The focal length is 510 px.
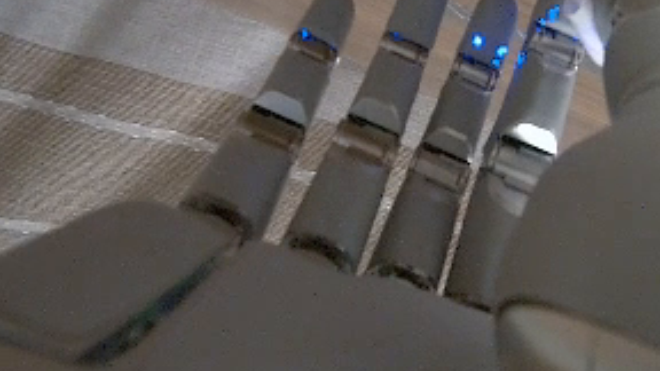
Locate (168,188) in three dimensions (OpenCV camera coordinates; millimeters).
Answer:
(-145, 1, 544)

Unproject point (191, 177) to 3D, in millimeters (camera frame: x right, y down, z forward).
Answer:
(-125, -9, 542)

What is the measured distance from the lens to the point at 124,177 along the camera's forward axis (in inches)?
21.80

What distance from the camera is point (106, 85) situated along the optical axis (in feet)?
1.836

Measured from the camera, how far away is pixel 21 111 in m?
0.578

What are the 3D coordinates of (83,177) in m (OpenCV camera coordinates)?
(-0.223, -0.010, 0.563)

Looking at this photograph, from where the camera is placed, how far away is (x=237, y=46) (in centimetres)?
53.2

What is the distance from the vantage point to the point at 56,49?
572mm

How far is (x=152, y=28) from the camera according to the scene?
55.1cm

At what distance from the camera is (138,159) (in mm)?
551

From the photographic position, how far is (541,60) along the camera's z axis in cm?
12.0

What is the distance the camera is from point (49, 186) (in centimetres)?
57.0
